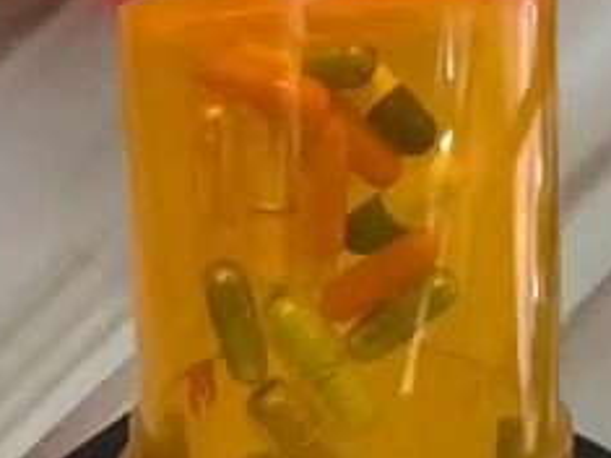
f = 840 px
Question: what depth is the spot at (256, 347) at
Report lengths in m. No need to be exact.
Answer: 0.07

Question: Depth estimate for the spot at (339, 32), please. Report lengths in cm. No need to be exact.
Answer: 7

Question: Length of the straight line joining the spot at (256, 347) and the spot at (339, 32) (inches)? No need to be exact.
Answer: 1

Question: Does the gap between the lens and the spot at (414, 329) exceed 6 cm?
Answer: yes

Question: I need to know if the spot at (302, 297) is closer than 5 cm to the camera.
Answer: no

